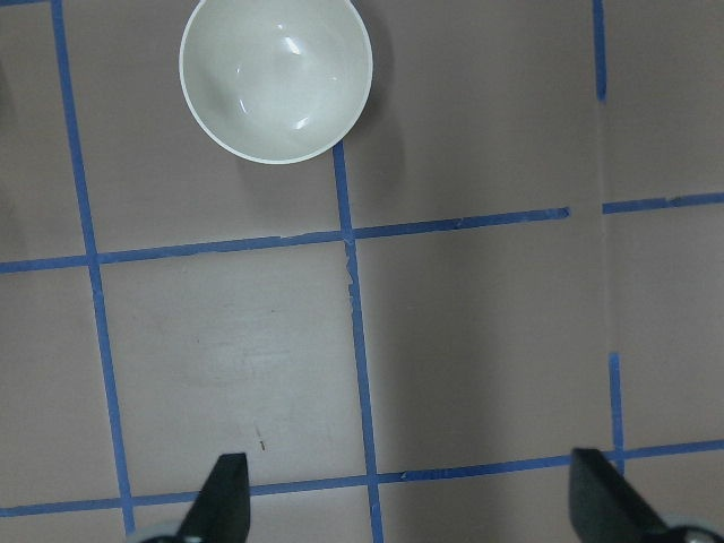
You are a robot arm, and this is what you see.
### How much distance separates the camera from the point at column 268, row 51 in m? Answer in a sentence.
It's roughly 0.463 meters from the lens.

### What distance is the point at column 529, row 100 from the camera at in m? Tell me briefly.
0.468 meters, roughly.

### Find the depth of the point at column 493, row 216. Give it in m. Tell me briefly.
Roughly 0.486 meters from the viewpoint.

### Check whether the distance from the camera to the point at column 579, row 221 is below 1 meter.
yes

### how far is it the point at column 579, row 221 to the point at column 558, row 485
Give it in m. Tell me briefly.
Just about 0.263 meters.

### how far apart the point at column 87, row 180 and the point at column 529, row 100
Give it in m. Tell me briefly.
Somewhere around 0.403 meters.

